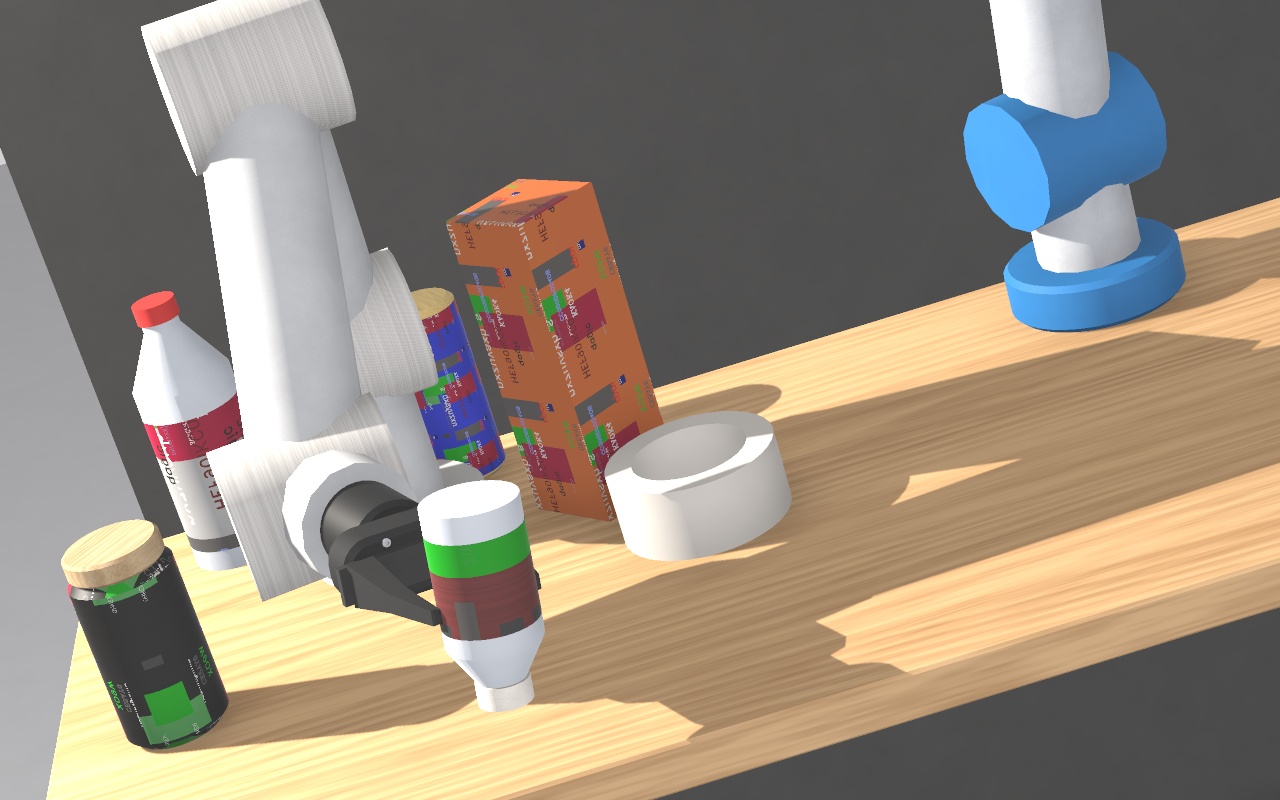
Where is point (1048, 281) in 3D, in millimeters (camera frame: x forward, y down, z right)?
(1799, -81, 280)

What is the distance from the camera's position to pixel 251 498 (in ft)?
5.01

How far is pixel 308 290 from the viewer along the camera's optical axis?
5.123 ft

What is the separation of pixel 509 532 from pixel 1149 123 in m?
0.65

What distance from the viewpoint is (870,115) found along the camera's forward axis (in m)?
2.17

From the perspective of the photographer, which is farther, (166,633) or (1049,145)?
(1049,145)

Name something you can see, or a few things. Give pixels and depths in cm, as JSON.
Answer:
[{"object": "jar", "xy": [144, 634], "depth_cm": 156.7}]

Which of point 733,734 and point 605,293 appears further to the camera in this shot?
point 605,293

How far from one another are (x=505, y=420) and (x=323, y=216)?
2.172 feet

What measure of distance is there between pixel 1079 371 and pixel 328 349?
1.665 feet

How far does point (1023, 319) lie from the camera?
1823 mm

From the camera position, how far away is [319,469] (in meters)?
1.51

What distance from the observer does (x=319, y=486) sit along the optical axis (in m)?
1.50

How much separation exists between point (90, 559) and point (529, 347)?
1.034 feet

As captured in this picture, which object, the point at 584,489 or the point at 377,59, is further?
the point at 377,59

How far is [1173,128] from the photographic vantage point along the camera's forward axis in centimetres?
220.6

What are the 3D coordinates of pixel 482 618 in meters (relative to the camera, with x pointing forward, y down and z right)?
(1.345, 0.112, -0.081)

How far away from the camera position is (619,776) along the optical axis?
1443 mm
